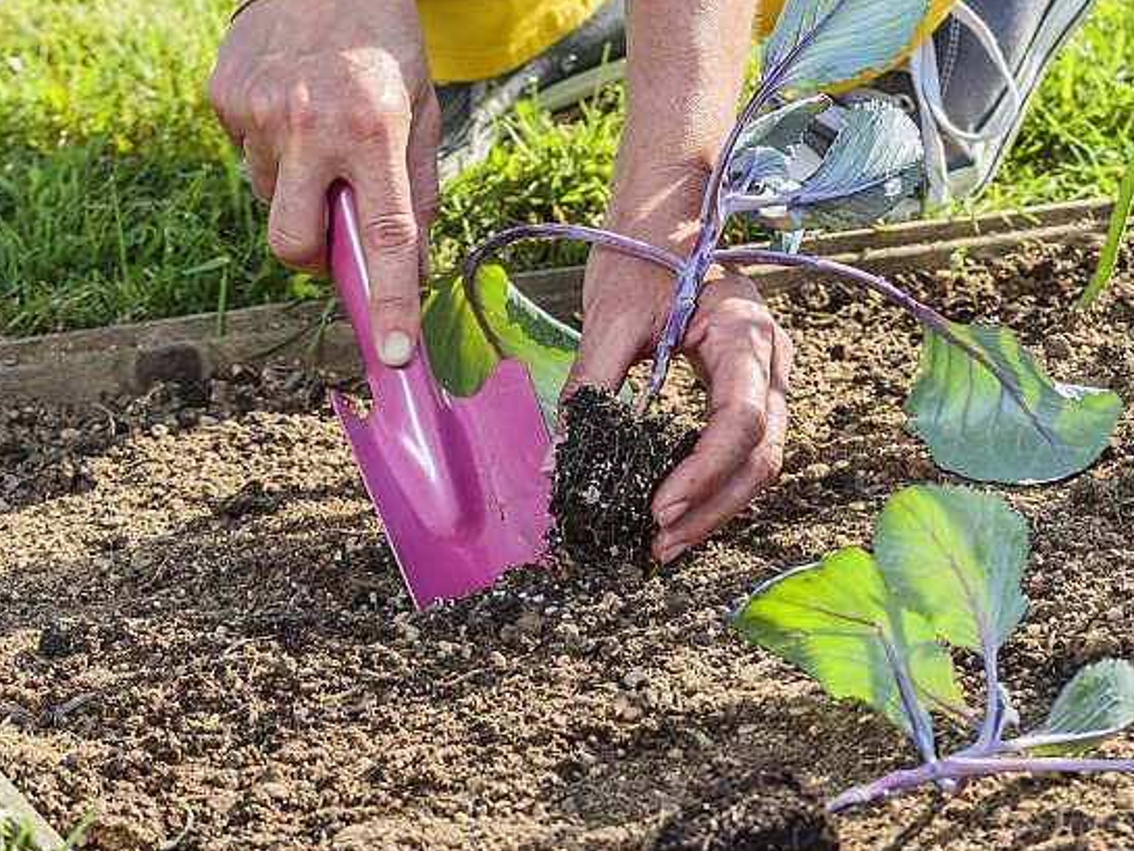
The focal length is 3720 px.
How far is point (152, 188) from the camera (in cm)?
185.5
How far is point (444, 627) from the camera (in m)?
1.449
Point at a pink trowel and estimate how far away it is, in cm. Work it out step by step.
Location: (442, 452)
Edge pixels: (329, 194), (496, 577)
Apparent size = √((496 − 329)² + (577 − 194)²) = 418 px
True size ≈ 16.7 cm
Depth = focal length × true size / apparent size = 3720 × 16.7 / 418 = 148.6 cm
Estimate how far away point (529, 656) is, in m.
1.426
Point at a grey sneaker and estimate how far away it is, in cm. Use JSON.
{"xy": [1010, 15], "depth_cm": 177.1}
